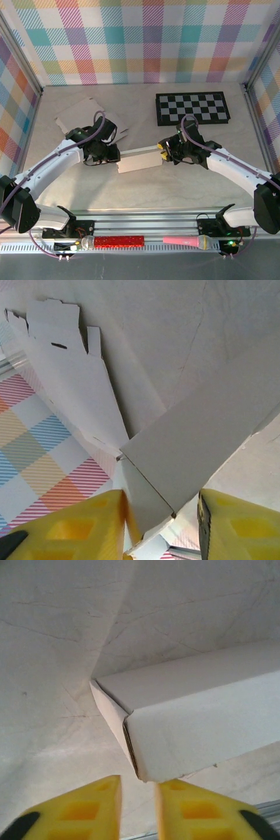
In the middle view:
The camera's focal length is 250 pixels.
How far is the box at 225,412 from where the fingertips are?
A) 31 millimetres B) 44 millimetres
B)
